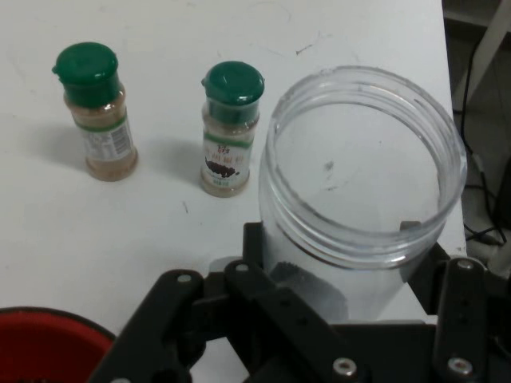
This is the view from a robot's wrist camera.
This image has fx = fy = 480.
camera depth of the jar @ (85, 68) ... 29.0 cm.
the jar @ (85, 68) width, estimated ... 3.3 cm.
